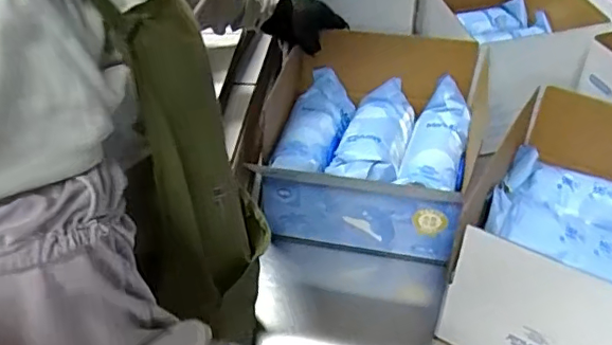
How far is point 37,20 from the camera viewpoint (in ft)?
0.878

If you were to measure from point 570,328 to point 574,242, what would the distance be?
114 mm

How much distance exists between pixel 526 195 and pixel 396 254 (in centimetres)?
17.7

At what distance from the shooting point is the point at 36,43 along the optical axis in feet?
0.880

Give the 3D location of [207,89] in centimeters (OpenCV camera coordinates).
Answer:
(-7.4, -6.2, 44.1)

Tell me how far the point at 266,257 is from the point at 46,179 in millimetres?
484

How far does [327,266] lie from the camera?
32.59 inches

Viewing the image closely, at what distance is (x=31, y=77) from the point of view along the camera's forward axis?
26.8 centimetres

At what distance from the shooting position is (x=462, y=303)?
62.2 centimetres

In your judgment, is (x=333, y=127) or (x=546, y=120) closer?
(x=546, y=120)

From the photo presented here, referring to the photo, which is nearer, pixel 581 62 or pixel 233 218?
pixel 233 218

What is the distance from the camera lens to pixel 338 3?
35.18 inches

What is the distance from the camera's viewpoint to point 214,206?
50.1 centimetres

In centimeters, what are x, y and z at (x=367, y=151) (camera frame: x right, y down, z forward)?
(7.7, -2.5, 73.9)

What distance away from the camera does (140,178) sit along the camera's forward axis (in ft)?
1.505

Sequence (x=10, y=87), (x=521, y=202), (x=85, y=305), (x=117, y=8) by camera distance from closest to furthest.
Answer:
(x=10, y=87)
(x=85, y=305)
(x=117, y=8)
(x=521, y=202)

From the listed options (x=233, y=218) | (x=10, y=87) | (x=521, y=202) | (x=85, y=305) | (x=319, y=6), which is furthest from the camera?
(x=319, y=6)

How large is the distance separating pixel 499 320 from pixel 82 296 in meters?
0.449

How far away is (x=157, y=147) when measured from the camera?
408 millimetres

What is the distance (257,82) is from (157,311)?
537mm

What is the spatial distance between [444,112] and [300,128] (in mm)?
191

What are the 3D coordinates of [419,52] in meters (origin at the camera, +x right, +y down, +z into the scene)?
(0.150, -0.159, 0.792)

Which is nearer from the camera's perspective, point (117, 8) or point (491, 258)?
point (117, 8)
